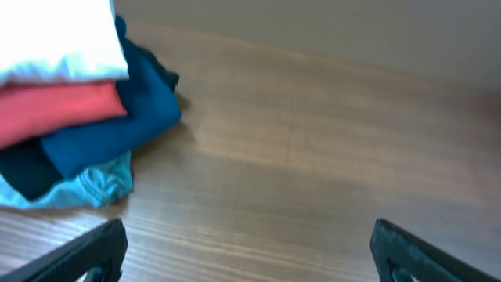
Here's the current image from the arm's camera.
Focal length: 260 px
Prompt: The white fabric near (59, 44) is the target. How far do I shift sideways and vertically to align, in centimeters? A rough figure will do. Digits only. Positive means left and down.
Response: (20, -5)

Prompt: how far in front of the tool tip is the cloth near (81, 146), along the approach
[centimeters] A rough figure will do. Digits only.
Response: 19

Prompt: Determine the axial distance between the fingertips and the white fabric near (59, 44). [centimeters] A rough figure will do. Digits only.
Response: 21

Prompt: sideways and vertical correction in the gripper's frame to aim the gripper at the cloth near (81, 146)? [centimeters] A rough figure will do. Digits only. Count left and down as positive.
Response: (20, 6)

